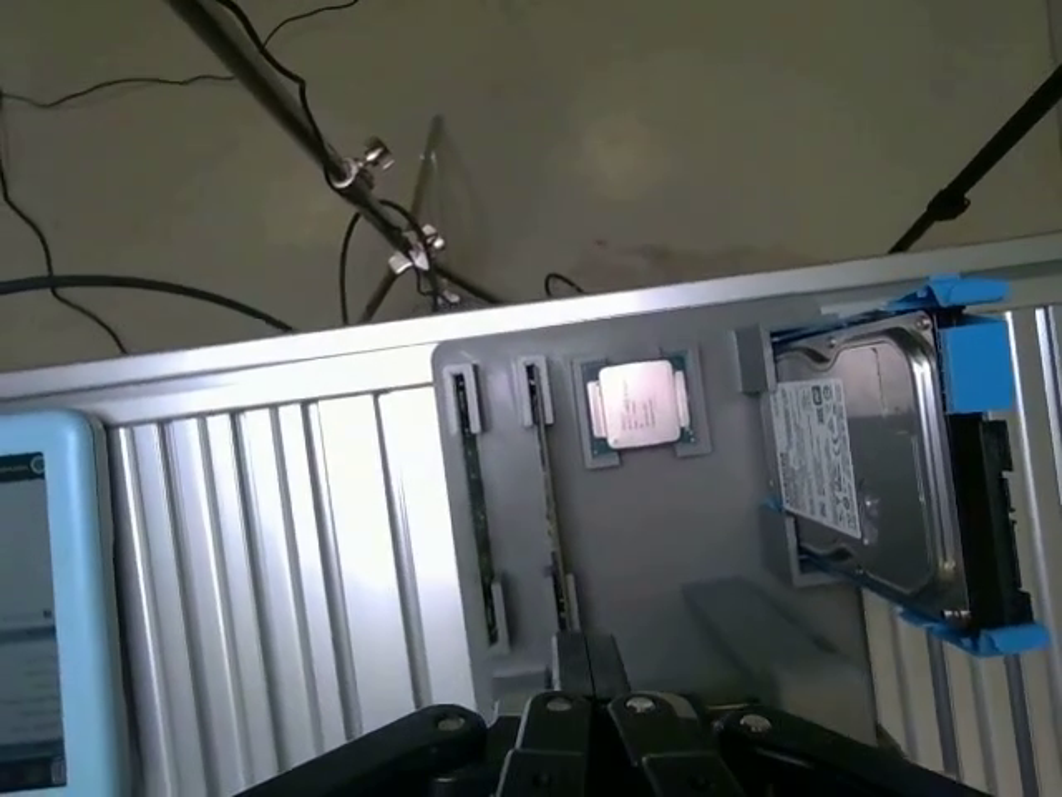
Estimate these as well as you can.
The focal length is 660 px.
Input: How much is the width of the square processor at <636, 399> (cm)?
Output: 5.1 cm
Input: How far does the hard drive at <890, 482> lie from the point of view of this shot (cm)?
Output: 22.1 cm
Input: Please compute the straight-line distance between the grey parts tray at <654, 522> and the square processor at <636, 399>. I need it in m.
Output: 0.067 m
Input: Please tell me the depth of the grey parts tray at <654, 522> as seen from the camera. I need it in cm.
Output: 34.4 cm
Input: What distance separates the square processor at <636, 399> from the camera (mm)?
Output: 332 mm
